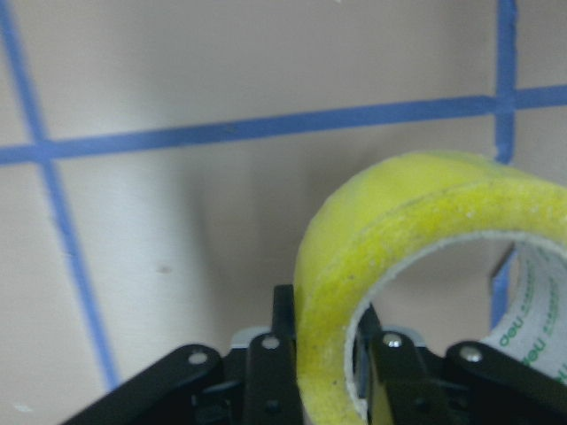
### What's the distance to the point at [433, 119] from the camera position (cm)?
about 19.0cm

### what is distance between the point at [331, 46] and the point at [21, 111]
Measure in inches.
about 5.7in

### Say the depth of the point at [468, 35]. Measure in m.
about 0.180m

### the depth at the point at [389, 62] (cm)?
about 18.3cm

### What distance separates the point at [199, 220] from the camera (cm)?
about 20.6cm

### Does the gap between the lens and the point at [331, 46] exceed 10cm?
yes

